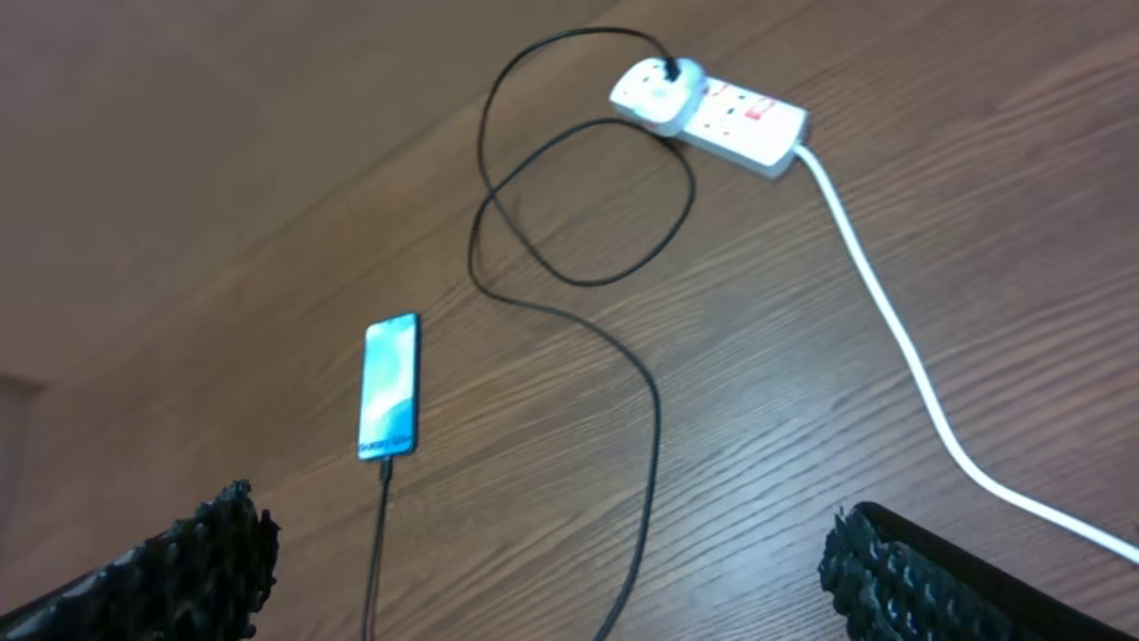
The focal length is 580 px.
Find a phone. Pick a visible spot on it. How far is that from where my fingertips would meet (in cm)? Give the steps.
Where the fingertips would meet: pixel (562, 530), depth ≈ 9.5 cm
Phone: pixel (388, 394), depth ≈ 62.6 cm
Ahead = object depth − fingertip depth = 62.6 − 9.5 = 53.1 cm
Right of the fingertips ≈ -19.0 cm
Down from the fingertips ≈ 4.7 cm
Total distance = √(ahead² + right² + down²) = √(53.1² + (-19.0)² + 4.7²) = 56.6 cm
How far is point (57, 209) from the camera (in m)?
0.720
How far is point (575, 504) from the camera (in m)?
0.499
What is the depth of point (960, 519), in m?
0.380
